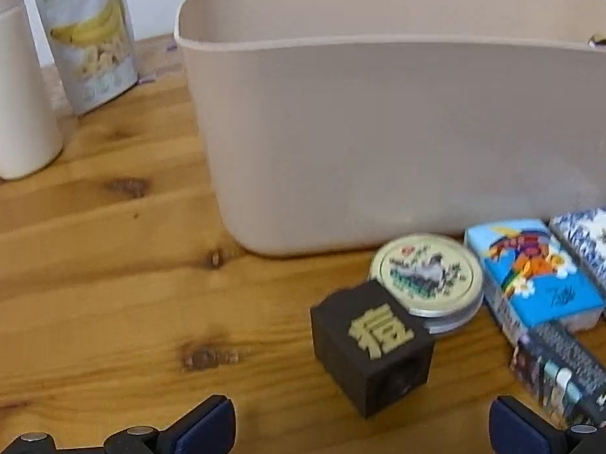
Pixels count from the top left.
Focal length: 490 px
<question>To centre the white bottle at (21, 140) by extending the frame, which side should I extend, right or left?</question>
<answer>left</answer>
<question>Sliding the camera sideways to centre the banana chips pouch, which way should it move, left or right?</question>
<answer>left</answer>
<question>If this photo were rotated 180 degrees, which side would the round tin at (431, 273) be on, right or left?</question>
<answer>left</answer>
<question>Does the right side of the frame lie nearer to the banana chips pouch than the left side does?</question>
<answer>no</answer>
